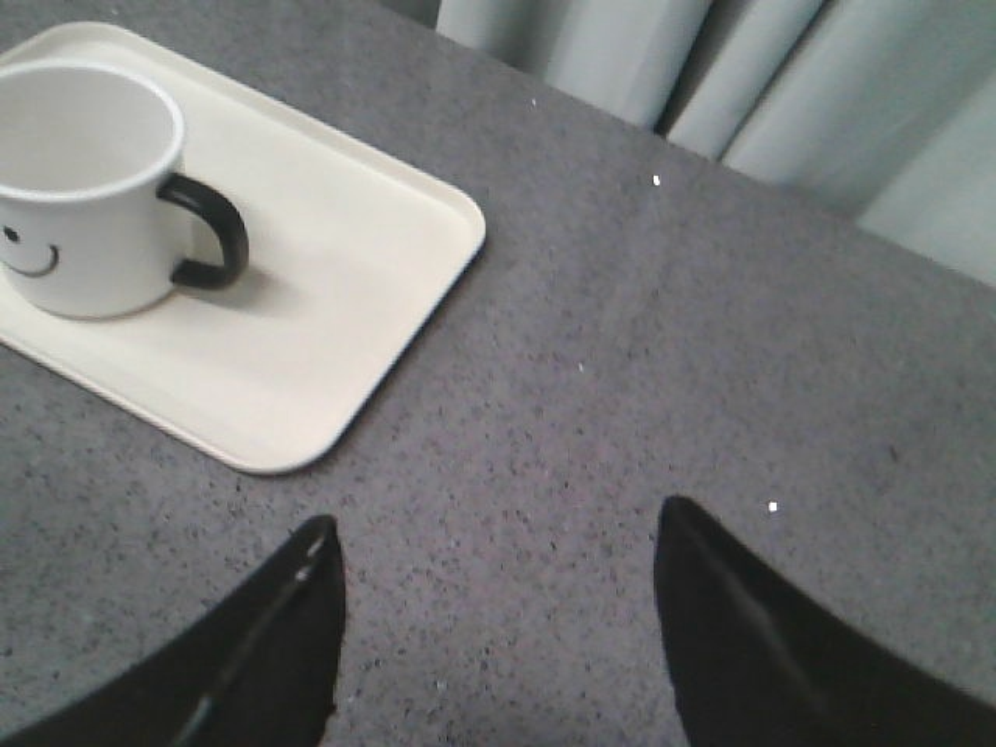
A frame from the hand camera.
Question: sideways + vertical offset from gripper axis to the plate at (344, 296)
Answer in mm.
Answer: Left: 85 millimeters, down: 44 millimeters

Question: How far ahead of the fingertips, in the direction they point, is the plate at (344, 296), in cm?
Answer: 29.8 centimeters

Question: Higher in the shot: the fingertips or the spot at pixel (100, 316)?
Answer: The spot at pixel (100, 316)

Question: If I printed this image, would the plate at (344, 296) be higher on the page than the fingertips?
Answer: Yes

